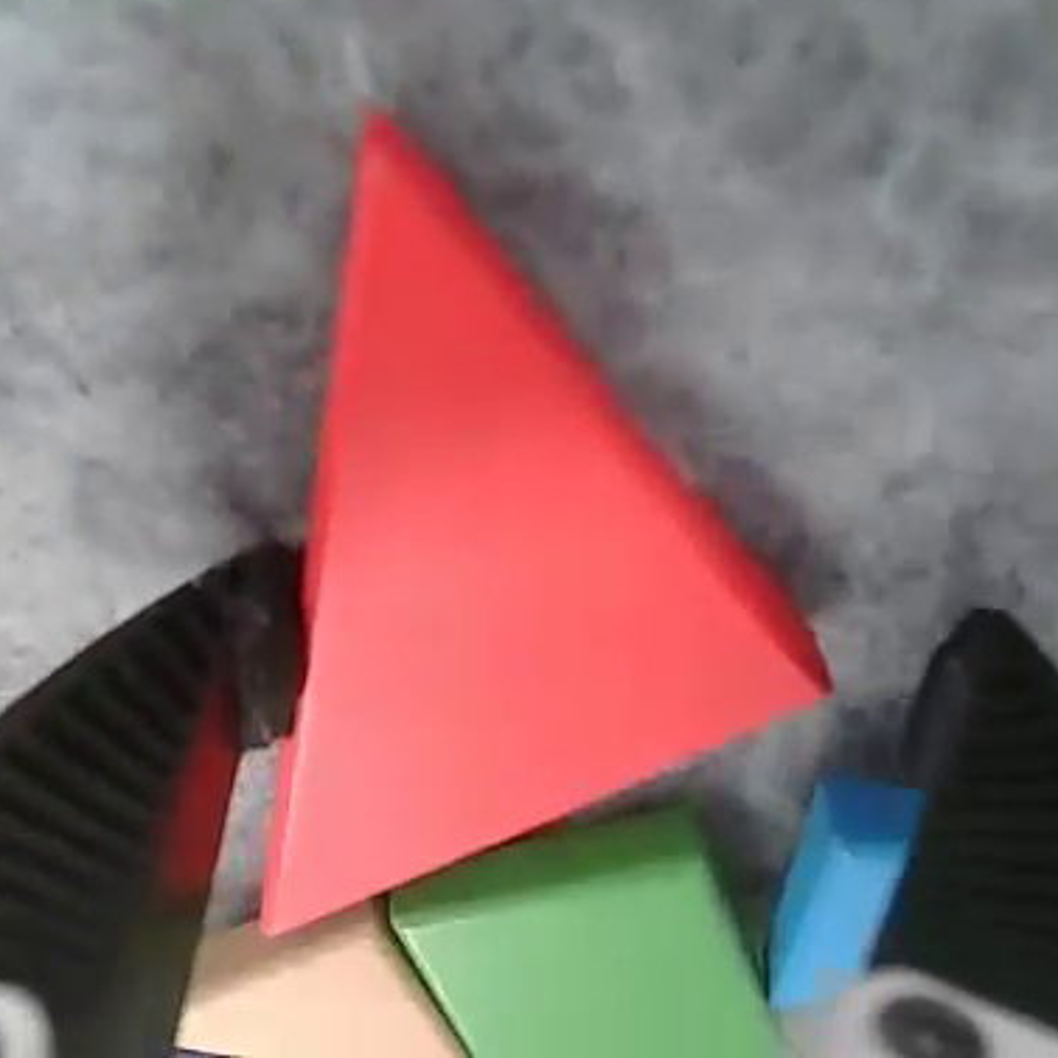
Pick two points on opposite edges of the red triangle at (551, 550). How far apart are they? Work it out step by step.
Real size ≈ 4.3 cm
Opposite edges: (311, 521), (773, 578)
Apparent size = √((773 - 311)² + (578 - 521)²) = 466 px
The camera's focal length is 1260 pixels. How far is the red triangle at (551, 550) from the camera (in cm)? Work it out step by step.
Distance = focal length · real size / apparent size = 1260 · 4.3 / 466 = 11.6 cm
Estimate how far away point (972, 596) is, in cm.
11.9
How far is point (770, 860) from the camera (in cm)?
14.4
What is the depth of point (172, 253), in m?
0.097
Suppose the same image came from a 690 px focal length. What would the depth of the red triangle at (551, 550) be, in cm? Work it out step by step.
Distance = focal length · real size / apparent size = 690 · 4.3 / 466 = 6.4 cm
